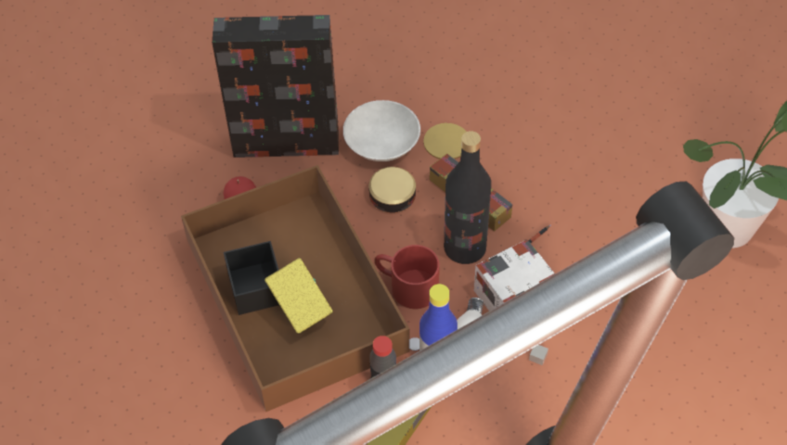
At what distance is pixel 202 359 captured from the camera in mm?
2102

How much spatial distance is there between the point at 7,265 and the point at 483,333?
1.155 metres

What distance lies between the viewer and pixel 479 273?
211.1 centimetres

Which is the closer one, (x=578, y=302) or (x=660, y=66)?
(x=578, y=302)

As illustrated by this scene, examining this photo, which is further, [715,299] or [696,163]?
[696,163]

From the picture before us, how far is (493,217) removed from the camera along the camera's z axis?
221.7 cm

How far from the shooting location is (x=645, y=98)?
2.427 m

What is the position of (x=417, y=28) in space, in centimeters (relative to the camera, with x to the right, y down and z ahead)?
(4.8, -39.5, 254.7)

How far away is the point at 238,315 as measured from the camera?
214.7cm

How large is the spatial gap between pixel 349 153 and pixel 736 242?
722mm

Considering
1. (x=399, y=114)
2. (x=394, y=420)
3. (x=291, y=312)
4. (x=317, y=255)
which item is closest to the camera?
(x=394, y=420)

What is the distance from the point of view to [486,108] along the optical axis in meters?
2.417

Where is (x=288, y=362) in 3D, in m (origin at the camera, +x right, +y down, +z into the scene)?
(-0.176, 0.233, 2.093)

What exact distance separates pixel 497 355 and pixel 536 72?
119.8 centimetres

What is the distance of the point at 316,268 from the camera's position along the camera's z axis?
7.225ft

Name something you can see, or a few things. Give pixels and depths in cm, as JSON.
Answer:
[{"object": "bin", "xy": [251, 276], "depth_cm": 219.0}, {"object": "can", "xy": [392, 189], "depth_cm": 226.2}]

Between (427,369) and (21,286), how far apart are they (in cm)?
108.0

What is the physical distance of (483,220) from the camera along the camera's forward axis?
2.116 m
